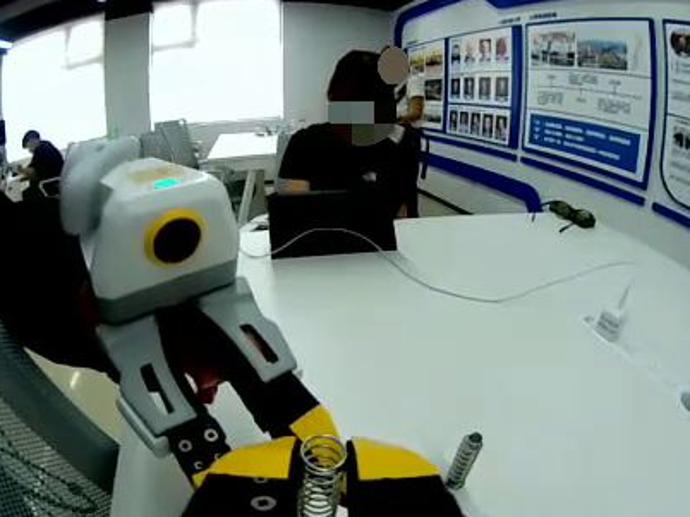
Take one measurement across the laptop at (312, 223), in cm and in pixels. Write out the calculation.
Real size ≈ 20.9 cm
Endpoints: (271, 226), (390, 218)
Apparent size = sqrt((390 - 271)^2 + (226 - 218)^2) = 119 px
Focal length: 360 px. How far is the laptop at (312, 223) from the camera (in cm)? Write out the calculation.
Depth = focal length * real size / apparent size = 360 * 20.9 / 119 = 63.2 cm
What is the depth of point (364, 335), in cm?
41.4
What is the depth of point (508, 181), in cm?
274.0
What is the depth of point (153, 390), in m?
0.14
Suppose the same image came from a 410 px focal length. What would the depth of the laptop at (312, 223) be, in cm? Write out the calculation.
Depth = focal length * real size / apparent size = 410 * 20.9 / 119 = 72.0 cm
